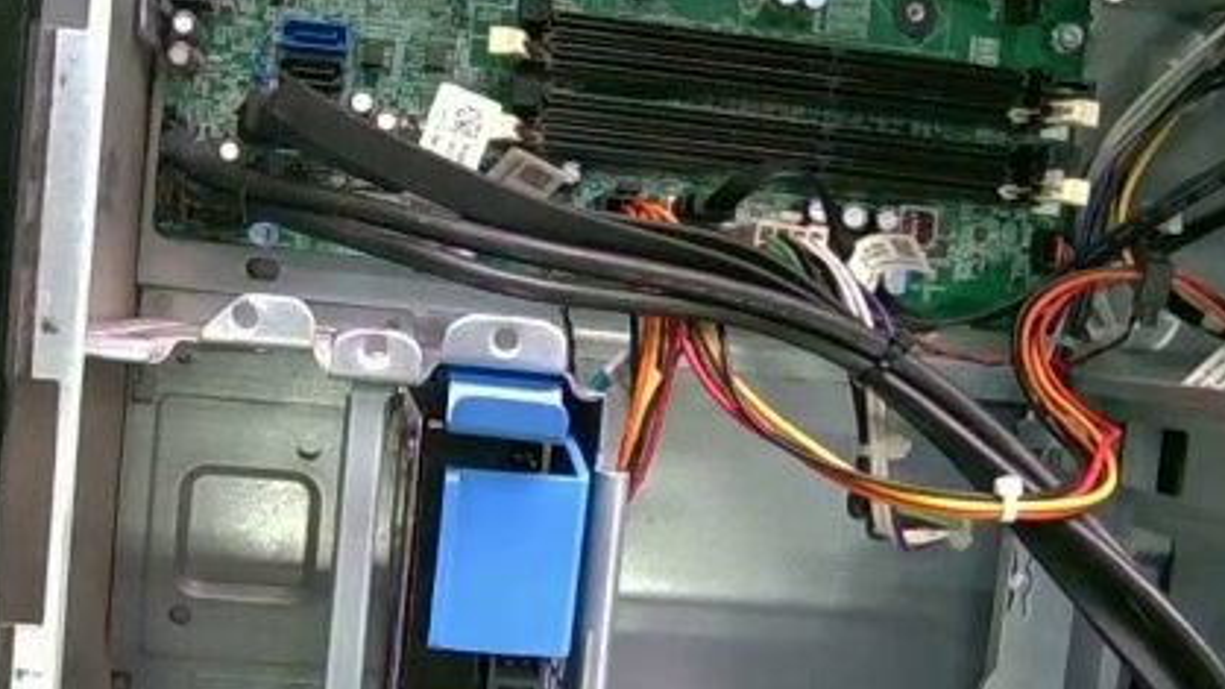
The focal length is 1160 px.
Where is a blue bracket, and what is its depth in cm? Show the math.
Location: (508, 576)
Edge pixels: (502, 655), (523, 375)
Size in the image = √((523 − 502)² + (655 − 375)²) = 281 px
True size ≈ 4.0 cm
Depth = focal length × true size ÷ size in the image = 1160 × 4.0 ÷ 281 = 16.5 cm
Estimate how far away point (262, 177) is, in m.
0.24
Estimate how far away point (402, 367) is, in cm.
16.3
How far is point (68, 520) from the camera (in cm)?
15.4
